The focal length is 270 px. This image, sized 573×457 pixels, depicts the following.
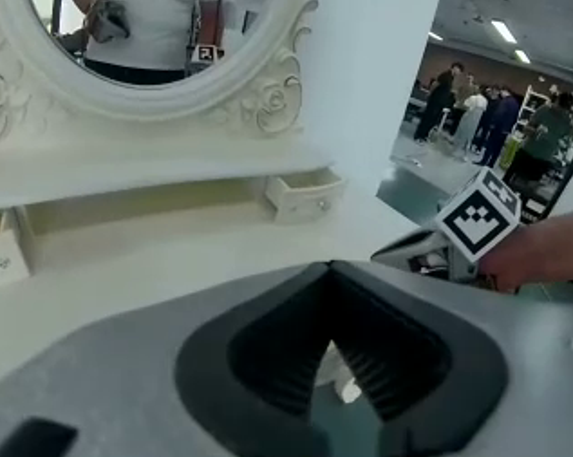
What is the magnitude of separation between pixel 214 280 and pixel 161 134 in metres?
0.275

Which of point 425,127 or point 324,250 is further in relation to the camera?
point 425,127

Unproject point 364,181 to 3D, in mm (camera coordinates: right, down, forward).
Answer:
(309, -178, 1050)

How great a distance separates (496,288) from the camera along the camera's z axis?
0.285m

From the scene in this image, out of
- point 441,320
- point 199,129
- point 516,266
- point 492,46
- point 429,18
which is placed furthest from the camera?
point 492,46

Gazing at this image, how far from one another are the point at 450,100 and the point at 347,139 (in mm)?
4434

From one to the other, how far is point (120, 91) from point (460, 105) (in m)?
5.191

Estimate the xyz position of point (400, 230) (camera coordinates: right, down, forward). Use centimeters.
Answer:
(25.4, 1.3, 59.6)

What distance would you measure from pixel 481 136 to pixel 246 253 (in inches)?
206.01

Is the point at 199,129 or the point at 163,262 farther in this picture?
the point at 199,129

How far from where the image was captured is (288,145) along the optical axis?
2.012ft

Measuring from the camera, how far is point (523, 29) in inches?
101.52

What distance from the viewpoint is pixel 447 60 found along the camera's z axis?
367.3 centimetres

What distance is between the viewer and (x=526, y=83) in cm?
322.6

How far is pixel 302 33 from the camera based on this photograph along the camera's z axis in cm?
45.8

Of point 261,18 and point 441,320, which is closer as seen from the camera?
point 441,320

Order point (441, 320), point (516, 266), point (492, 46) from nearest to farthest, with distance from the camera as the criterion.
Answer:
point (441, 320)
point (516, 266)
point (492, 46)

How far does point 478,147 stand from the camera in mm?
4082

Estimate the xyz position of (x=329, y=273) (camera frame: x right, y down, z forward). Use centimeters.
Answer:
(1.7, 1.8, 11.0)

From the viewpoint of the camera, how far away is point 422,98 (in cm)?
408.5

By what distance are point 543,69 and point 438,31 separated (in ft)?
6.843

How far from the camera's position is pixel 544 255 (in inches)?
9.25

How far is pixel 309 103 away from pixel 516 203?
0.533 meters
